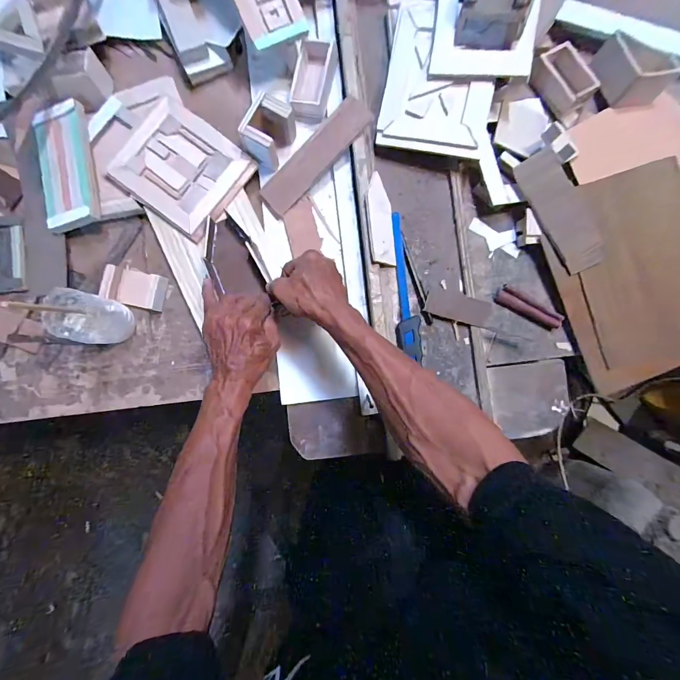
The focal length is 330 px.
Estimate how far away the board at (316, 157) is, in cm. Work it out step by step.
Edge pixels: (364, 104), (267, 207)
Real span ≈ 20.8 cm
Span in pixels = sqrt((364 - 267)^2 + (207 - 104)^2) = 141 px
Distance = focal length * real span / span in pixels = 330 * 20.8 / 141 = 48.7 cm
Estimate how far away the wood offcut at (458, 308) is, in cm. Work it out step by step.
Edge pixels: (426, 299), (491, 316)
Real span ≈ 9.8 cm
Span in pixels = sqrt((491 - 426)^2 + (316 - 299)^2) = 67 px
Distance = focal length * real span / span in pixels = 330 * 9.8 / 67 = 48.3 cm
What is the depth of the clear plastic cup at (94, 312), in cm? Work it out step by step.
Edge pixels: (42, 302), (135, 325)
Real span ≈ 12.9 cm
Span in pixels = sqrt((135 - 42)^2 + (325 - 302)^2) = 96 px
Distance = focal length * real span / span in pixels = 330 * 12.9 / 96 = 44.3 cm
